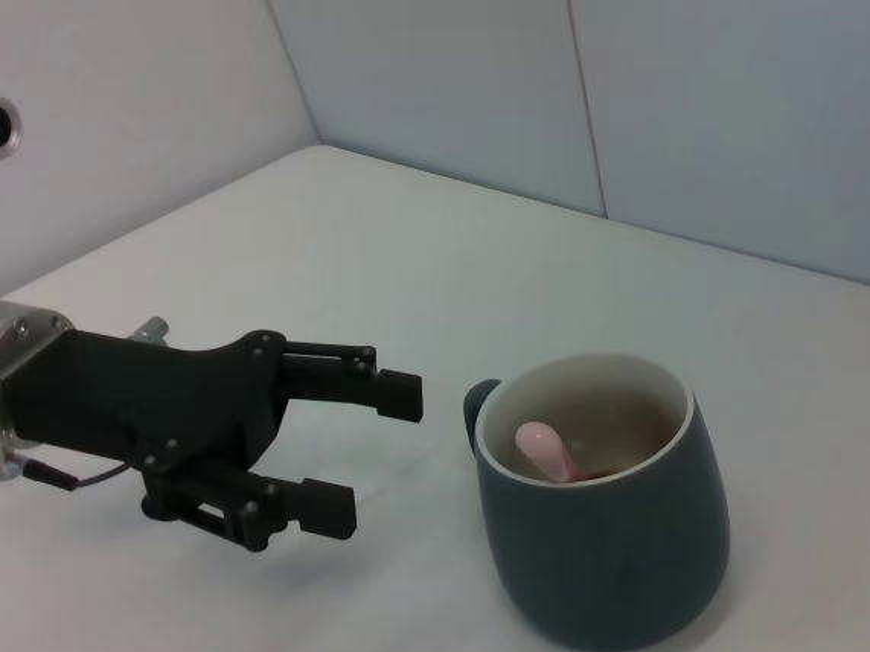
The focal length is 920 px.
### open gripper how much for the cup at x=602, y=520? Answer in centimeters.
roughly 8.8 cm

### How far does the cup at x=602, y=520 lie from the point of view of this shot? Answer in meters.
0.303 m from the camera.

